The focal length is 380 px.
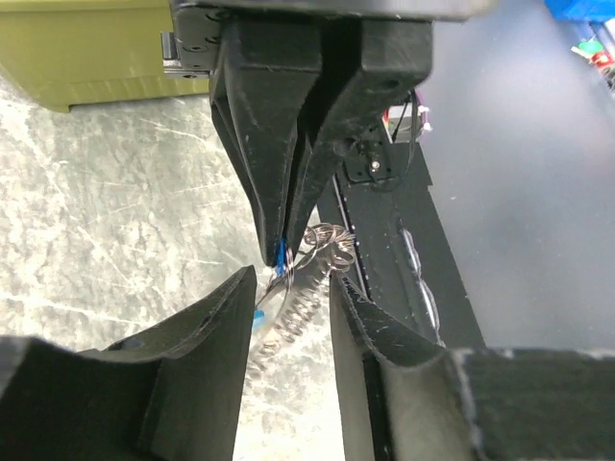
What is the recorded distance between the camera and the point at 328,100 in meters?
0.106

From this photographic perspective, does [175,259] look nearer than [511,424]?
No

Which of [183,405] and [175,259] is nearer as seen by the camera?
[183,405]

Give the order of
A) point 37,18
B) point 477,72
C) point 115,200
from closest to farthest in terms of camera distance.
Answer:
1. point 37,18
2. point 115,200
3. point 477,72

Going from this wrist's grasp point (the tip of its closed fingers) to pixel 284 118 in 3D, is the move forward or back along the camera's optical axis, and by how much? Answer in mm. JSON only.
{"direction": "back", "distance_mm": 43}

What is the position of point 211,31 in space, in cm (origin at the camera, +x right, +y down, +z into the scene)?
(-2.3, -4.9, 9.1)

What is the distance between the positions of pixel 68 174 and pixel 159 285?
169 millimetres

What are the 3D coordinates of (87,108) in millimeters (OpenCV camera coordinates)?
(-266, -152, 454)

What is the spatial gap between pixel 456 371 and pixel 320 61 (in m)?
0.073

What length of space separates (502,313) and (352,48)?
0.441 meters

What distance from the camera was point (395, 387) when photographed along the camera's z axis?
0.152 ft

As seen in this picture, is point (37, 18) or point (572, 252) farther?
point (572, 252)

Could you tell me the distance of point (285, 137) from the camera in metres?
0.117

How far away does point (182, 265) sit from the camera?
40.7 cm

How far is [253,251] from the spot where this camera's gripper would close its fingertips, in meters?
0.281

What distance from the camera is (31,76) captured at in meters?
0.377

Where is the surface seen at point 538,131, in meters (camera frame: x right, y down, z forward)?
(0.348, -0.153, 0.558)

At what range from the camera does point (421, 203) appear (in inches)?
18.80

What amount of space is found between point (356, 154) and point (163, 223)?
246 mm

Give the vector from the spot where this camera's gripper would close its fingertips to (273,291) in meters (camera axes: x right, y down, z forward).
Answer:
(-0.010, 0.010, 0.031)

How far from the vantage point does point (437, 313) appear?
431 millimetres

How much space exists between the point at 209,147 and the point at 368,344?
42.5 cm

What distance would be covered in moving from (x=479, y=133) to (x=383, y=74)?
511 millimetres

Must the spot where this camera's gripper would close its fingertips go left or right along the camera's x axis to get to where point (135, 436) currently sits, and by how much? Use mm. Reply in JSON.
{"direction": "left", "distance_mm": 20}

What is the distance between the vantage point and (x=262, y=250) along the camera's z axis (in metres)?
0.173

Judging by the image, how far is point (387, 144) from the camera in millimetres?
495

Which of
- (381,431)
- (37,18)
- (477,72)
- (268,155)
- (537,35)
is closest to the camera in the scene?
(381,431)
